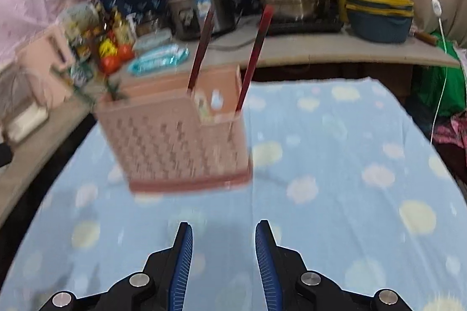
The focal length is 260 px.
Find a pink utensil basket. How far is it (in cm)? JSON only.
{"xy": [166, 147], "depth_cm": 32.1}
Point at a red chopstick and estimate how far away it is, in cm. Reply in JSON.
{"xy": [248, 73], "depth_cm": 24.9}
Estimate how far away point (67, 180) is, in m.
0.442
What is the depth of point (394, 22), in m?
0.553
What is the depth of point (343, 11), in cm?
78.6
